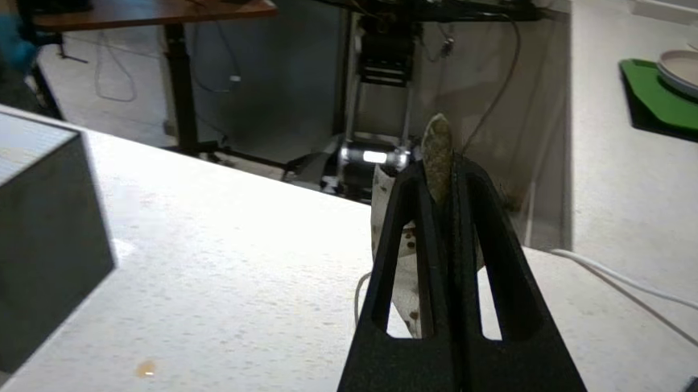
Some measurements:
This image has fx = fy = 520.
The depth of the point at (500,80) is 1.50 m.
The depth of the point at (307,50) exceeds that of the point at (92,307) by 1.16 m.
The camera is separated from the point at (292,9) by 1.58 m.
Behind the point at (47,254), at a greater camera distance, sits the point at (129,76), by 1.58 m.
